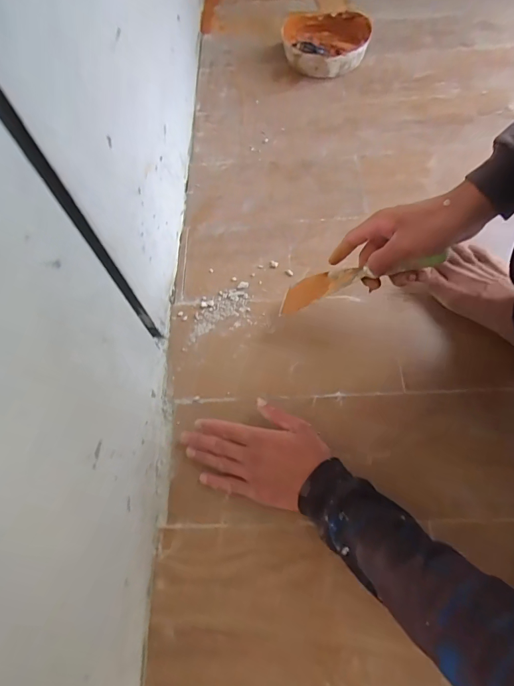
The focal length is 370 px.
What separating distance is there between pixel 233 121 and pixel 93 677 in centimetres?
83.5

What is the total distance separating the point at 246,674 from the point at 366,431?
0.281 meters

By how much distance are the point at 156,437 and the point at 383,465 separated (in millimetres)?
284

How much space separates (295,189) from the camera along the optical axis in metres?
0.645

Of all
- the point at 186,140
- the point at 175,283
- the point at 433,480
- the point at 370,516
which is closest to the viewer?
the point at 370,516

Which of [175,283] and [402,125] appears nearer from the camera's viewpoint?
[175,283]

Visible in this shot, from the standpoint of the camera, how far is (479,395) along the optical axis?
478mm

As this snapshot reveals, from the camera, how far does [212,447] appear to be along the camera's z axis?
44.3 cm

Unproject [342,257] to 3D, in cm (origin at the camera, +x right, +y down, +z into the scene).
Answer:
(10.7, -10.8, 46.8)

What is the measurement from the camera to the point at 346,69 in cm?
75.8

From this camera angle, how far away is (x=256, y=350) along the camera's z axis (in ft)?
1.700

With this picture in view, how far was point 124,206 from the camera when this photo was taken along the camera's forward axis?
0.410m

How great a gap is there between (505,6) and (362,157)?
0.602 meters

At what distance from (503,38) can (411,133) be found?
40.7 cm

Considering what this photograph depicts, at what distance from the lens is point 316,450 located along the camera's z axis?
41.7cm

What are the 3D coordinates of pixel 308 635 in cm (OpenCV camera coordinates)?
(5.3, 30.1, 38.3)

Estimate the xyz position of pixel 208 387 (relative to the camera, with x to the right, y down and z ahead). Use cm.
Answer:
(-6.6, 6.0, 50.1)

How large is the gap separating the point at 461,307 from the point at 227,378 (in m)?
0.331

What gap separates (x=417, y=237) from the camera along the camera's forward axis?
367 millimetres

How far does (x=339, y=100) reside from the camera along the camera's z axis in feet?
2.432

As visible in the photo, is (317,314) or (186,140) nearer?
(317,314)

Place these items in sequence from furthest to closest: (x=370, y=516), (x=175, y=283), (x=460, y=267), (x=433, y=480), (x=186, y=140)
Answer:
(x=186, y=140), (x=175, y=283), (x=460, y=267), (x=433, y=480), (x=370, y=516)

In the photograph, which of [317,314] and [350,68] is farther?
[350,68]
